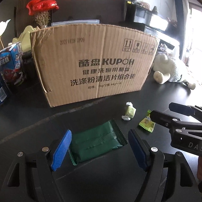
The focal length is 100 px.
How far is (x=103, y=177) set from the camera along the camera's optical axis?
106 mm

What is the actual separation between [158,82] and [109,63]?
23.3 centimetres

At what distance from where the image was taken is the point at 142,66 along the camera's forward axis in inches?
7.26

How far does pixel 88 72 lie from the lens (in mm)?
154

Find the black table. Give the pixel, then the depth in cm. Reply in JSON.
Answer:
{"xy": [23, 117], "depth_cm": 15.8}

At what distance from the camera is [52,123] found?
162 millimetres

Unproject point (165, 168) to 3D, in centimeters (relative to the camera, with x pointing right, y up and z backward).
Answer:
(11.9, -12.2, -11.1)

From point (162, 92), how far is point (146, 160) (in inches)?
10.94

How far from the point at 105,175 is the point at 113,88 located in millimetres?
168

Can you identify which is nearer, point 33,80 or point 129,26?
point 33,80

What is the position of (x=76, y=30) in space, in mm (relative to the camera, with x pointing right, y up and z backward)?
(-32, 95, -100)

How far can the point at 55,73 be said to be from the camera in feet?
0.437

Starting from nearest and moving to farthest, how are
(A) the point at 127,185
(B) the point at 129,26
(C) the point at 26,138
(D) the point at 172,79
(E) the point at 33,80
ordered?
(A) the point at 127,185, (C) the point at 26,138, (E) the point at 33,80, (D) the point at 172,79, (B) the point at 129,26

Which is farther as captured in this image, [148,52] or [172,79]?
[172,79]

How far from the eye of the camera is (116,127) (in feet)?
0.532

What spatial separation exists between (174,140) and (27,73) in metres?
0.387

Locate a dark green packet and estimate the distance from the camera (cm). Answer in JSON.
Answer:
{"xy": [96, 142], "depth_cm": 13.5}

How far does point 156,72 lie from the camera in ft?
0.929

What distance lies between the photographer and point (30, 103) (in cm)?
18.7
